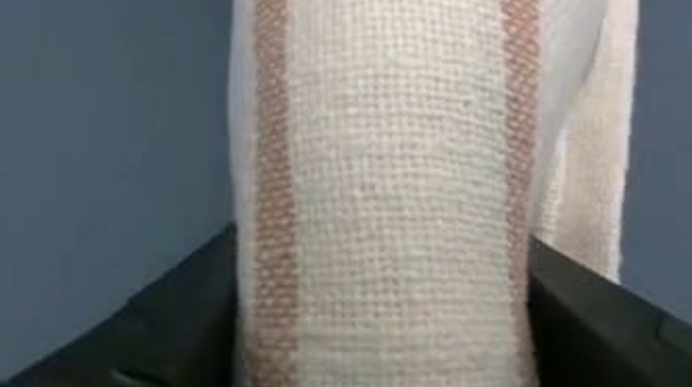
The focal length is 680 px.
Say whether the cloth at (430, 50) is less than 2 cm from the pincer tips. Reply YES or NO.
NO
